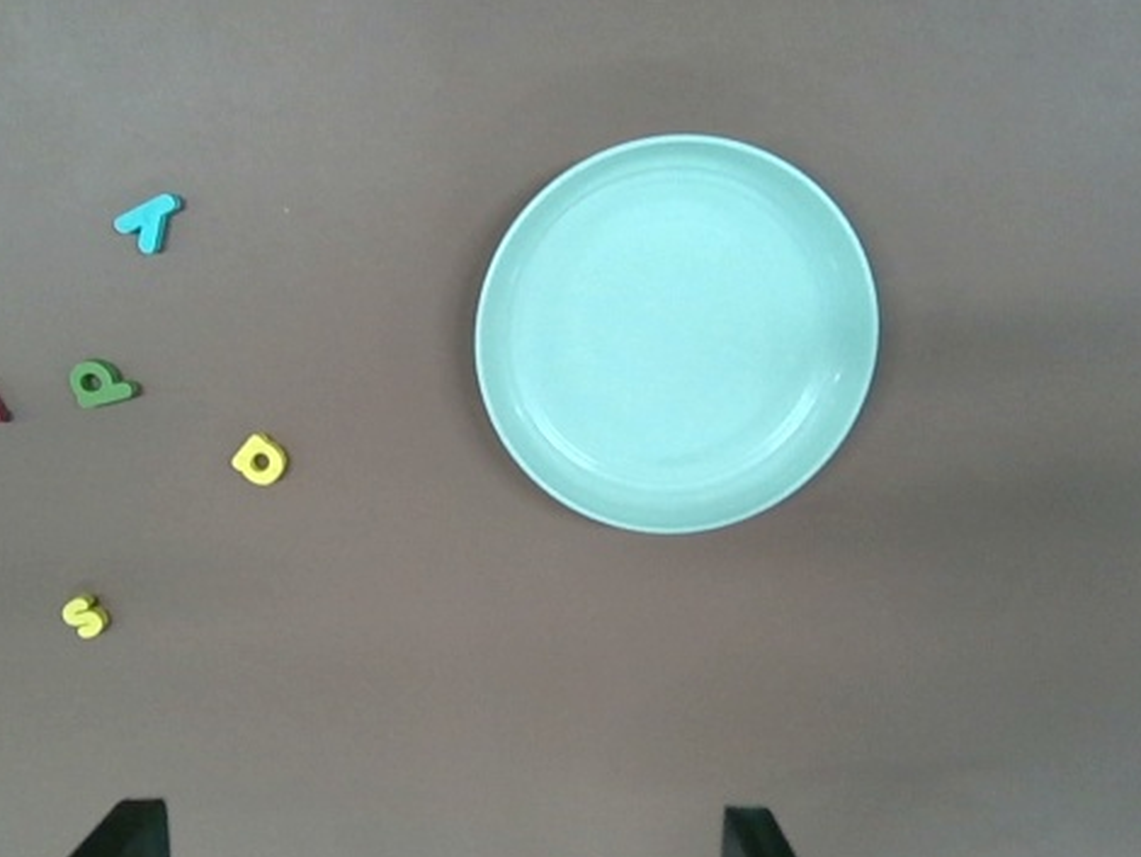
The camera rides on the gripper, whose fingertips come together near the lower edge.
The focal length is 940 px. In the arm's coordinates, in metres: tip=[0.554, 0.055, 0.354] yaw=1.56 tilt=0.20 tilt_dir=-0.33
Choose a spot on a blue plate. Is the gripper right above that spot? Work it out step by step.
Blue plate: at (680, 304)
Where the gripper would land: (529, 401)
Gap right in the picture: about 0.077 m
Gap up in the picture: about 0.050 m
Picture right, in the arm's axes = (cos(yaw), sin(yaw)) = (cos(1.56), sin(1.56)) = (0.011, 1.000)
Picture up, in the arm's axes = (-sin(yaw), cos(yaw)) = (-1.000, 0.011)
Move = gap right * picture right + gap up * picture up = 0.077 * (0.011, 1.000) + 0.050 * (-1.000, 0.011) = (-0.049, 0.078) m
Target = tip + move = (0.554, 0.055) + (-0.049, 0.078) = (0.505, 0.133) m
Distance to move = sqrt((-0.049)^2 + 0.078^2) = 0.092 m
Lined up (within 0.02 m)? 0.092 >= 0.02, so no
